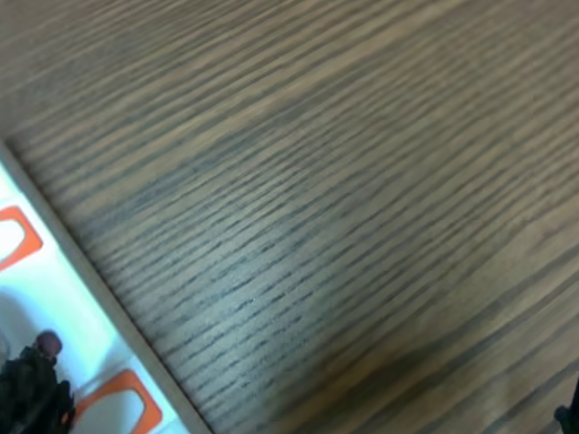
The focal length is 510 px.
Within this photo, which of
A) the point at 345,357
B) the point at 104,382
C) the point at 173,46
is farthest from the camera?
the point at 173,46

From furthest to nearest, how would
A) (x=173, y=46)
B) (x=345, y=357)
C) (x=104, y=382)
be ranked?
(x=173, y=46) > (x=345, y=357) > (x=104, y=382)

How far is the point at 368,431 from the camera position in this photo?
5.59 inches

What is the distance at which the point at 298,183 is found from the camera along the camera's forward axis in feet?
0.527

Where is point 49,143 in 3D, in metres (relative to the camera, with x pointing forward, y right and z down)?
(0.166, -0.075, -0.023)

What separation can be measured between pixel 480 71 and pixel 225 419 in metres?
0.137

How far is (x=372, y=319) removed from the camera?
150mm

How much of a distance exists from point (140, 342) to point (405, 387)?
0.074 meters

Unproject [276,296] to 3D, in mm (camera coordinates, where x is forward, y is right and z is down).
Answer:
(152, -4, 23)

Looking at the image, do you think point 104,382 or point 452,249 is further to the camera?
point 452,249

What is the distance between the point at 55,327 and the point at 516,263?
0.129 metres

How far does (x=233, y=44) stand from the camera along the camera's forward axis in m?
0.174

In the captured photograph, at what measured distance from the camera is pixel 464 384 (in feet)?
0.474

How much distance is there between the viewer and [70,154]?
0.165 metres

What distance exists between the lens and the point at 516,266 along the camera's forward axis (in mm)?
152

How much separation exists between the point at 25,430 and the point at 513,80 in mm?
165

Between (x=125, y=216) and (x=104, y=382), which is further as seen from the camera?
(x=125, y=216)

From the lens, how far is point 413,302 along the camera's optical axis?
15.1cm

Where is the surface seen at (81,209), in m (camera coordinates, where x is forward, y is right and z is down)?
(0.160, -0.063, -0.002)

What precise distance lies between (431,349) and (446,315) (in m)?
0.011

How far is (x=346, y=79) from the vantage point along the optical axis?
16.9 centimetres

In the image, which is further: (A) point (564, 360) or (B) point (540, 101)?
(B) point (540, 101)

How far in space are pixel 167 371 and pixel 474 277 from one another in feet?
0.304
